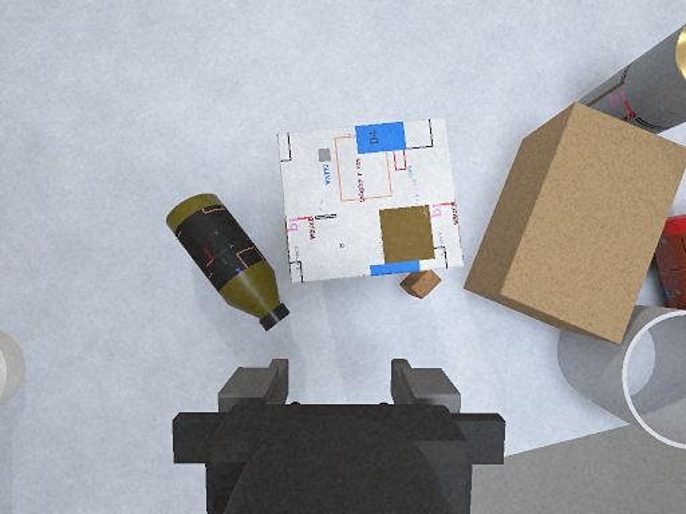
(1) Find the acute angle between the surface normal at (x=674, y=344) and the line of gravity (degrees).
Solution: 87 deg
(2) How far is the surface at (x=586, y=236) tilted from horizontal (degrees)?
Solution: 0 deg
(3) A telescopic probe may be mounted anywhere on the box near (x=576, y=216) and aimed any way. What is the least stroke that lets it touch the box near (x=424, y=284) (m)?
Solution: 0.045 meters
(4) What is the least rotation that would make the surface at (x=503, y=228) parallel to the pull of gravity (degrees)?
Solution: 0 deg
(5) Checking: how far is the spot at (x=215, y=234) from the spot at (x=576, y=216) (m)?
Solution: 0.326 meters
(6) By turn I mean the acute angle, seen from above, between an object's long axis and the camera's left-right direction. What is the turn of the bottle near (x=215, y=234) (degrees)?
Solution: 52 deg
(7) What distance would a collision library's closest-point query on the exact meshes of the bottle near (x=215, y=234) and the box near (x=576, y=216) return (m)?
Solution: 0.191 meters
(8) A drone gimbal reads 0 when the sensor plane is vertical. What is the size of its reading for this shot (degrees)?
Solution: 87 deg
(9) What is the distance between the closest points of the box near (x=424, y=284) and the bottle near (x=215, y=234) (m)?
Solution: 0.120 meters
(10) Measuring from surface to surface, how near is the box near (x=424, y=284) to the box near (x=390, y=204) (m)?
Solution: 0.017 meters
